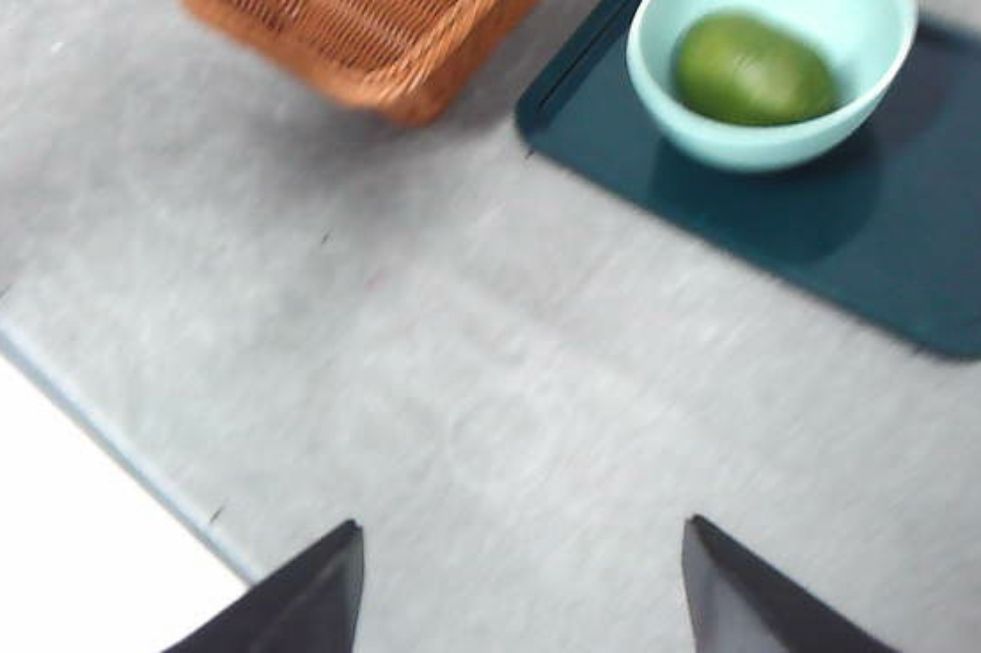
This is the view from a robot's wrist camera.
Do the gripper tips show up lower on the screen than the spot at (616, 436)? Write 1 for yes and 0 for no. 1.
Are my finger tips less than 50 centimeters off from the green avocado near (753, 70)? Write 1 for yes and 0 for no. 1
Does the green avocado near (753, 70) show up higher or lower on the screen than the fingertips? The green avocado near (753, 70) is higher in the photo.
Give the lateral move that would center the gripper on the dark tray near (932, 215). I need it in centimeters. Looks like 18.6 centimeters right.
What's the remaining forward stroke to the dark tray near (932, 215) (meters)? The dark tray near (932, 215): 0.257 meters.
